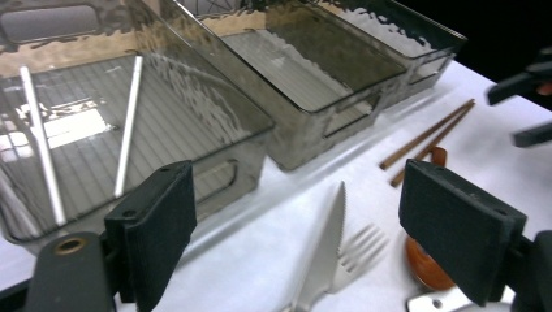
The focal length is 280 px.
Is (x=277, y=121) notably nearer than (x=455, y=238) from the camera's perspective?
No

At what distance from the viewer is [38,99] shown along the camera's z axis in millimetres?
274

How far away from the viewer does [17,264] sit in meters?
0.179

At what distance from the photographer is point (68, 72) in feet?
1.006

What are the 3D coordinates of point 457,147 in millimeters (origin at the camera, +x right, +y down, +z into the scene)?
(225, -11, 347)

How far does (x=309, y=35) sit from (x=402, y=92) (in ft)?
0.475

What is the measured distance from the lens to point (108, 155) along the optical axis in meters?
0.244

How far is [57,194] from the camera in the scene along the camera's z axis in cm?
20.9

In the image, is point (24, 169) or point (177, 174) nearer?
point (177, 174)

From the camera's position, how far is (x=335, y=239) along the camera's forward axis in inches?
8.75

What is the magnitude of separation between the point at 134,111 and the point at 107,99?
0.039 m

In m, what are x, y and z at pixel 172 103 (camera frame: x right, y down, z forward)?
(-0.111, -0.057, 0.303)

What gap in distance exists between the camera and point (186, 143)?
10.62 inches

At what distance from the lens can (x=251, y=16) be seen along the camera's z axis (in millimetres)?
435

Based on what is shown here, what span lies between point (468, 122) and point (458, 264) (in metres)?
0.392

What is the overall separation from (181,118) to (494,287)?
277 mm

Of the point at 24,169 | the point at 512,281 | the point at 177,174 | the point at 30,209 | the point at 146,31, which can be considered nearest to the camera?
the point at 512,281
